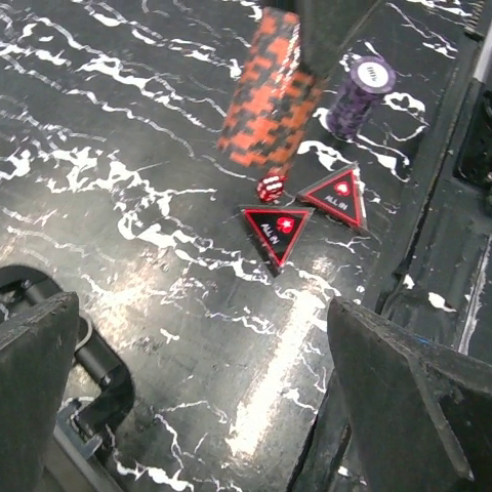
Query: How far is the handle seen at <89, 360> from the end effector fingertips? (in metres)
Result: Approximately 0.199 metres.
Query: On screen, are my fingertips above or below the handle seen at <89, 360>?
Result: Above.
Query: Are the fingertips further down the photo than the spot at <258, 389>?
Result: No.
